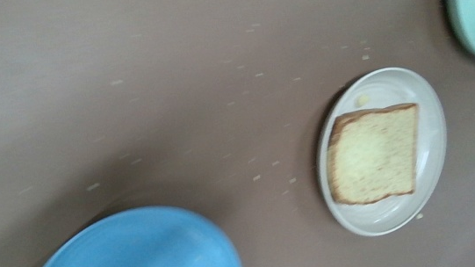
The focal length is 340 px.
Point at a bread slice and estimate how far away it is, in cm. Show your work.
Location: (372, 147)
Opposite edges: (372, 109), (372, 202)
Apparent size = 202 - 109 = 93 px
True size ≈ 11.1 cm
Distance from the camera = focal length * true size / apparent size = 340 * 11.1 / 93 = 40.6 cm
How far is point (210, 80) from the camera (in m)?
0.333
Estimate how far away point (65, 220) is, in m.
0.298
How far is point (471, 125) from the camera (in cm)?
49.1
